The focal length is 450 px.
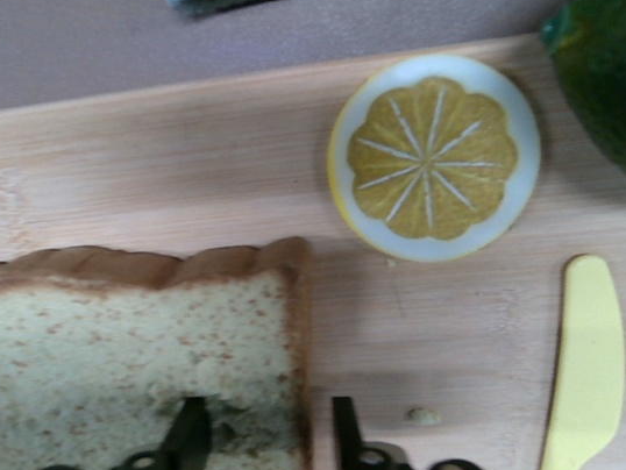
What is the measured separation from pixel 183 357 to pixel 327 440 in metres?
0.068

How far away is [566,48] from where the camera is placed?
0.295 feet

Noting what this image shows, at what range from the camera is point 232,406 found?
0.474ft

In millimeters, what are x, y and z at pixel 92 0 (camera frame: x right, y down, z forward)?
(-66, -70, 135)

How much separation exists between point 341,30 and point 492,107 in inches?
1.90

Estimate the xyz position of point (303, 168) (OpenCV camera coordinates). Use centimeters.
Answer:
(-0.3, -2.0, 13.5)

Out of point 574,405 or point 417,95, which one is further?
point 574,405

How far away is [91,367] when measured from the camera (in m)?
0.142

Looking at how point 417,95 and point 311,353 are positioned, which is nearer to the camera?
point 417,95

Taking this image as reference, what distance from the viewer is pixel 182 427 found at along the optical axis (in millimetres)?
132

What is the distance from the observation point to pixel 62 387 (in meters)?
0.146

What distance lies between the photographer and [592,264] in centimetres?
13.8

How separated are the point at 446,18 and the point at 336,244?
0.238 ft

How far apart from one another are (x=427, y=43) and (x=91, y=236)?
12.1 centimetres

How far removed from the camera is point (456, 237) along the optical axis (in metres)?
0.136

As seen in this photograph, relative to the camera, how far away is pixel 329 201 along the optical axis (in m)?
0.138

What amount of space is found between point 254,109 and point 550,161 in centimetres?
8.6

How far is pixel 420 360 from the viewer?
0.154 m

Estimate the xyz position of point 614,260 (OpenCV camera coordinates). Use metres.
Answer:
(0.092, 0.008, 0.138)

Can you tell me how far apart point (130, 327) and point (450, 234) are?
10.2 cm
